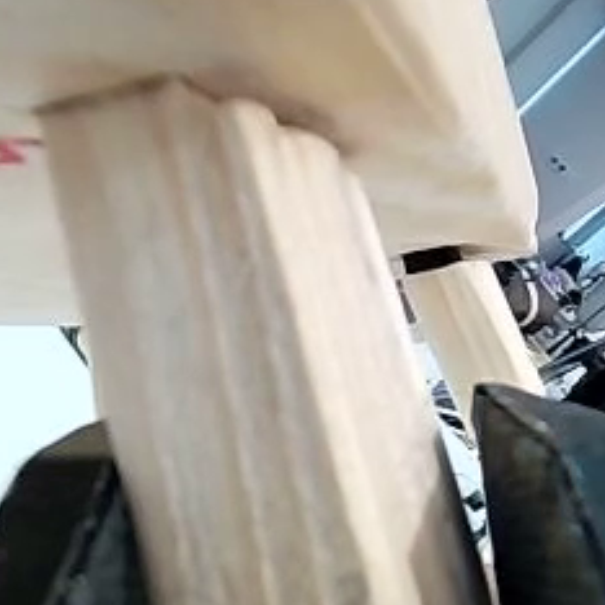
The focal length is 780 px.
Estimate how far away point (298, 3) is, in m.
0.058
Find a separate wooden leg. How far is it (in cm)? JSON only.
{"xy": [314, 572], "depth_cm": 6.3}
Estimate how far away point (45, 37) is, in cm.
5.9
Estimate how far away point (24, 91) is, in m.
0.067
